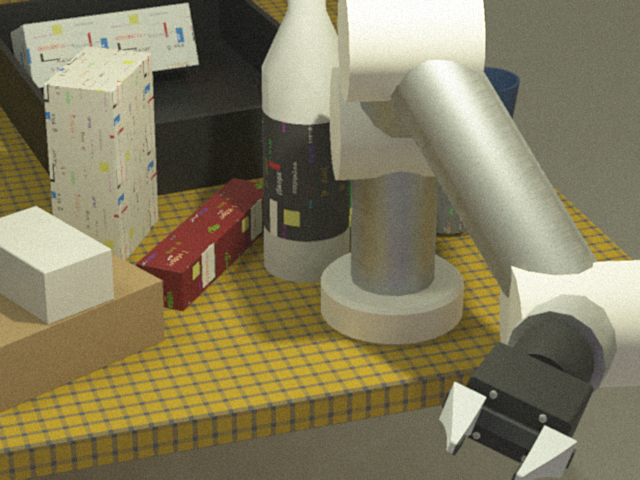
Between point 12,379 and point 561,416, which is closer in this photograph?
point 561,416

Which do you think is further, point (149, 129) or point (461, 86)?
point (149, 129)

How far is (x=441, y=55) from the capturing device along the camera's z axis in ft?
4.219

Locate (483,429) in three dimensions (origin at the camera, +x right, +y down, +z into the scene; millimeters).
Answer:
(103, 120, 1119)

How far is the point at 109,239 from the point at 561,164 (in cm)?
197.5

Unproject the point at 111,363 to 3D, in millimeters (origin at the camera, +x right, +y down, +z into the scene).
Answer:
(-168, 99, 1423)

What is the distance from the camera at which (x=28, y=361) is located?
4.458 ft

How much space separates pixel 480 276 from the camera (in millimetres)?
1561

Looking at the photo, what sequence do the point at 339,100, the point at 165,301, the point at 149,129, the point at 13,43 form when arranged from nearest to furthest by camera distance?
the point at 339,100 < the point at 165,301 < the point at 149,129 < the point at 13,43

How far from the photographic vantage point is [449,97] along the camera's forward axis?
128.0cm

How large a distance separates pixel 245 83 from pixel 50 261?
0.648 meters

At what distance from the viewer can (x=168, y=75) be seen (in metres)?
1.989

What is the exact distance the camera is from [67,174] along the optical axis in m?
1.549

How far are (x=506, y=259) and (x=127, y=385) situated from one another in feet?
1.076

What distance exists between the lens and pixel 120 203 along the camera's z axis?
1554 millimetres

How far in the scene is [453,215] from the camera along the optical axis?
5.302 ft

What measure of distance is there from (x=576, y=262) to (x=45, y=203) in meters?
0.625

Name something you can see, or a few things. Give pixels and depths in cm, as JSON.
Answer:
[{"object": "box", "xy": [103, 146], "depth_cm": 152.7}]
